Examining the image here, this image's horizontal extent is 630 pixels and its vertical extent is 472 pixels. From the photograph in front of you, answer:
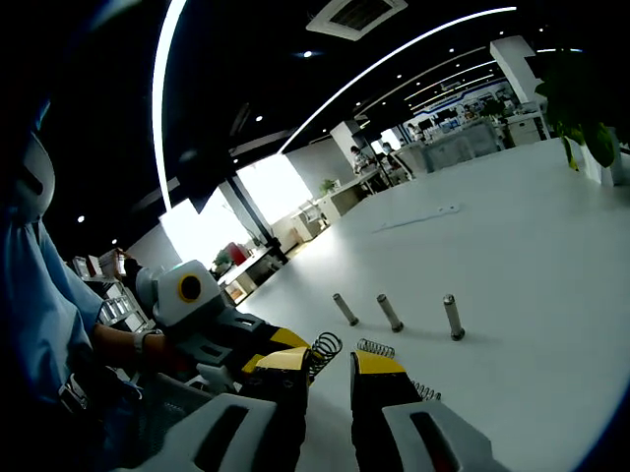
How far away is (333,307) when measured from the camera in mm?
396

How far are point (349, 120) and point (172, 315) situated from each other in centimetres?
528.4

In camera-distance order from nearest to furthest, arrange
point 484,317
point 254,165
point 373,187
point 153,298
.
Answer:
point 153,298, point 484,317, point 373,187, point 254,165

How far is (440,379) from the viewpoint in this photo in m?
0.152

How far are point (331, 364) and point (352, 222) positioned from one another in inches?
28.53

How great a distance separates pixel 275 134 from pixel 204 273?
485.0 cm

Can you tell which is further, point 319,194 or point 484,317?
point 319,194

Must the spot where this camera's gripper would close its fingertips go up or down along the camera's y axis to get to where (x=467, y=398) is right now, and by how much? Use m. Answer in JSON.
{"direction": "down", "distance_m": 0.068}

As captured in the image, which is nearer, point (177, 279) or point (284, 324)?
point (177, 279)

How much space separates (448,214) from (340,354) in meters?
0.407

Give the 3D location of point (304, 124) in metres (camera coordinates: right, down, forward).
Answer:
(-0.435, -2.722, 3.887)

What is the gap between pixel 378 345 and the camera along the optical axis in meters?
0.236

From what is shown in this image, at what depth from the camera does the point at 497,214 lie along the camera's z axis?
0.307 m

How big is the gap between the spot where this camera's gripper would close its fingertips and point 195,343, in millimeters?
127

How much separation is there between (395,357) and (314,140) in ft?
18.227

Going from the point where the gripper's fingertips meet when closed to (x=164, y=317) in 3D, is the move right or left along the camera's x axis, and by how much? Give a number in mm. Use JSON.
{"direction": "left", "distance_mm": 148}

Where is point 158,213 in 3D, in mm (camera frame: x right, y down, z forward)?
(-3488, -775, 3314)

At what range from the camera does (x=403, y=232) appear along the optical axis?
51.7cm

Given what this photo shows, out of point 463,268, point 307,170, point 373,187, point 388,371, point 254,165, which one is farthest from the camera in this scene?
point 307,170

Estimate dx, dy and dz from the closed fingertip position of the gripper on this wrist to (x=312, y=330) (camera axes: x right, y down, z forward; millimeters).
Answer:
(-26, 84, 234)

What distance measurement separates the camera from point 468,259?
0.904 feet

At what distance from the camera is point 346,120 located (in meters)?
4.307

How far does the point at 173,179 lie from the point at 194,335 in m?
4.107

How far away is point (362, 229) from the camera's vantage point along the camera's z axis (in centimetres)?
73.5

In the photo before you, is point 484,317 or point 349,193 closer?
point 484,317

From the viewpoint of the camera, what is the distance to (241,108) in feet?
8.031

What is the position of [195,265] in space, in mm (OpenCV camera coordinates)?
(-127, 14, 176)
